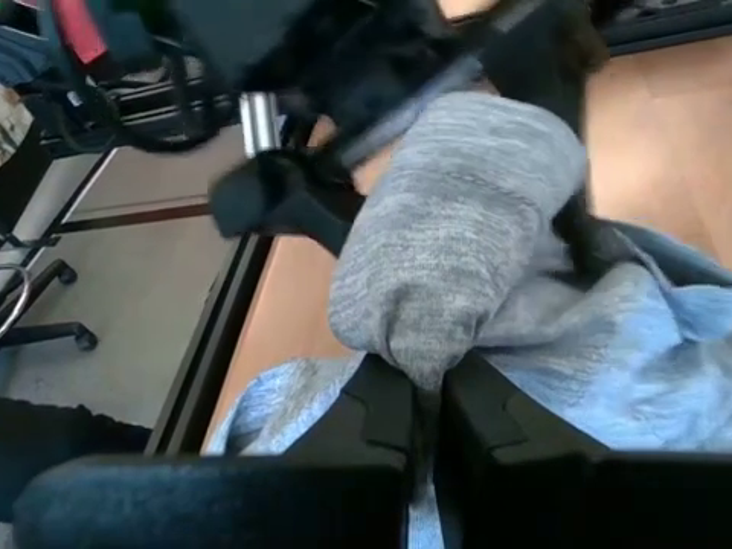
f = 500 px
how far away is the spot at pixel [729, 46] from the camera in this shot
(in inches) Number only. 13
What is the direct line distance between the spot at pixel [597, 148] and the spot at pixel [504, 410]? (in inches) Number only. 11
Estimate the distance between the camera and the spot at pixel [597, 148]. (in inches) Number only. 12
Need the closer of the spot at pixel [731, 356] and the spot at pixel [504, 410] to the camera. spot at pixel [504, 410]
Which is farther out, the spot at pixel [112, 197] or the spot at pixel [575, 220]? spot at pixel [112, 197]
